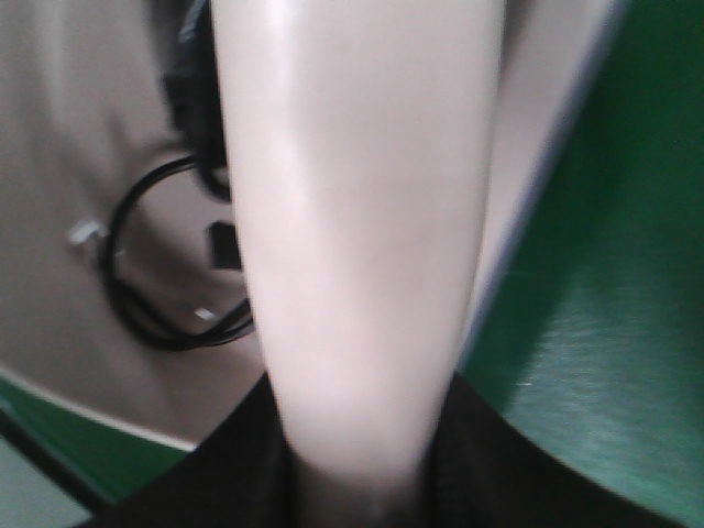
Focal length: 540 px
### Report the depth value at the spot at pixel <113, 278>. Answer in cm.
21.5 centimeters

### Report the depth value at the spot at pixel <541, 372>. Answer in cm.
18.3 centimeters

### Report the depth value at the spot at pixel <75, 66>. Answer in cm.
21.2 centimeters

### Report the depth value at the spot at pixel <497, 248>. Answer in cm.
17.4 centimeters

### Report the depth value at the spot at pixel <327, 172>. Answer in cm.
7.8 centimeters

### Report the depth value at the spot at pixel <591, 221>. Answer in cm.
16.5 centimeters

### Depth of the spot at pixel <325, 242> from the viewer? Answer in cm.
8.0 centimeters

